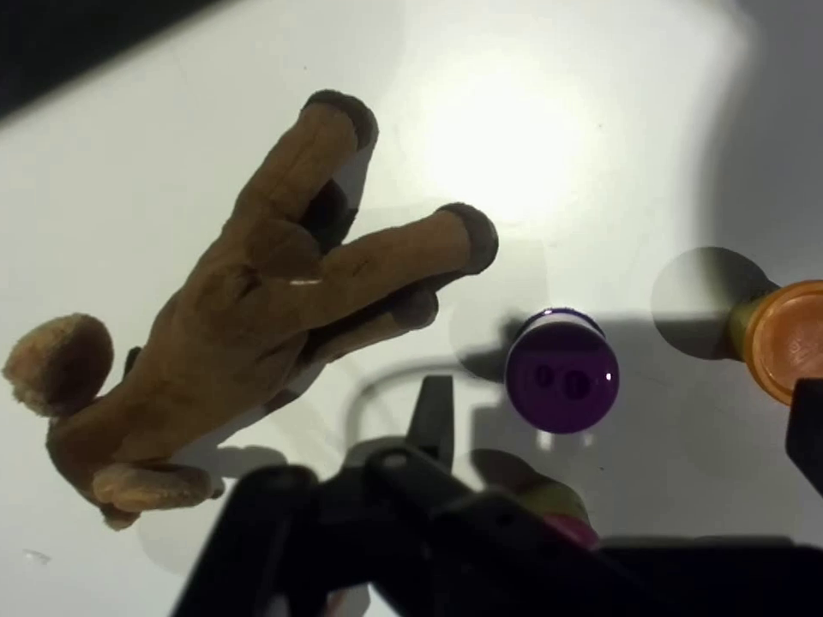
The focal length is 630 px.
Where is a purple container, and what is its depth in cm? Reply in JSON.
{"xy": [562, 377], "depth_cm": 24.3}
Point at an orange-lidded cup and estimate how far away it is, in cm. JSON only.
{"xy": [813, 343], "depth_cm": 22.4}
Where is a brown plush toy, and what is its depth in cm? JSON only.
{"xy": [236, 318], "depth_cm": 23.2}
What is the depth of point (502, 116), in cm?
29.2
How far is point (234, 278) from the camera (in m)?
0.23
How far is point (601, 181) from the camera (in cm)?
29.2
